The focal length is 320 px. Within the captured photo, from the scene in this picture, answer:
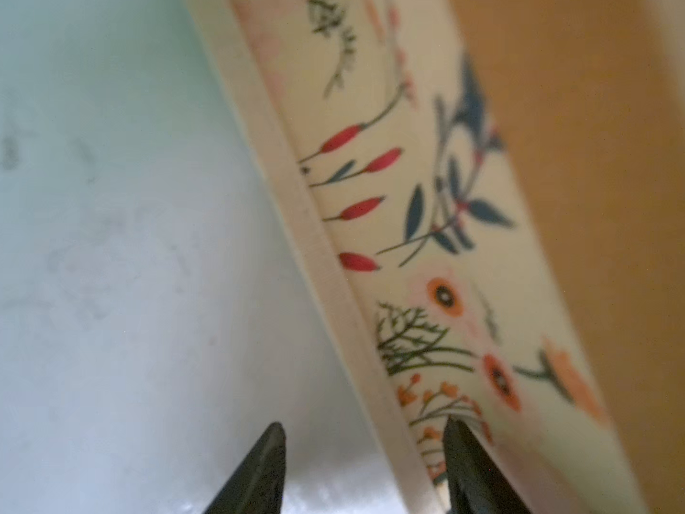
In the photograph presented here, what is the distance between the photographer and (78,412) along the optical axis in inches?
3.98

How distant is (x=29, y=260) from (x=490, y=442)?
145 millimetres

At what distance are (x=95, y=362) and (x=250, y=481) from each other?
0.212ft

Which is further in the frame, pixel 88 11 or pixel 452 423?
pixel 88 11

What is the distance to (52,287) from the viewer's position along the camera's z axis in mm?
102

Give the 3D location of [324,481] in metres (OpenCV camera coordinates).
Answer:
(-0.006, 0.072, 0.110)

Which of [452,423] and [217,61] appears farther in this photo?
[217,61]

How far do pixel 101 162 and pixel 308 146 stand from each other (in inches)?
2.52

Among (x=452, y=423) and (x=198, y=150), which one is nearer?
(x=452, y=423)

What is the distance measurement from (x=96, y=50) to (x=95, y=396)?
0.327ft

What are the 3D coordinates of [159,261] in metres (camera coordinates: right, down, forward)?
(-0.057, 0.001, 0.107)

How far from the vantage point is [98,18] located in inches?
4.26

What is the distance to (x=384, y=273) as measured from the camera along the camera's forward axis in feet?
0.345

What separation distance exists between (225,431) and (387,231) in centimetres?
8.0

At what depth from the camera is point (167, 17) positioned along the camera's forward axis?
11.1cm

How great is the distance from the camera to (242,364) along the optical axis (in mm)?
109

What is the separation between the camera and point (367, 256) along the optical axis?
0.349ft

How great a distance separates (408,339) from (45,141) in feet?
0.411

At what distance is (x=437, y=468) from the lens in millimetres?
111

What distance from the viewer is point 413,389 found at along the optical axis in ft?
0.355

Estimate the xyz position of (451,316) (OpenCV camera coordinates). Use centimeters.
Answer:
(3.4, 1.7, 9.6)
